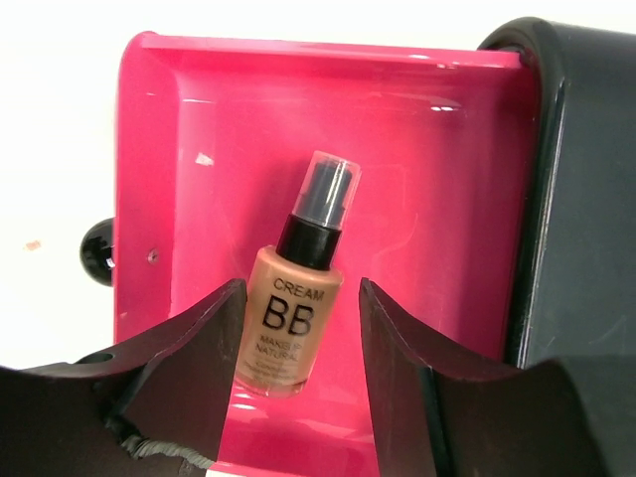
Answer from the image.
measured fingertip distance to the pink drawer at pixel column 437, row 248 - 62 mm
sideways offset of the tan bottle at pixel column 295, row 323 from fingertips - 2 mm to the left
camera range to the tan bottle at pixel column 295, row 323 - 144 mm
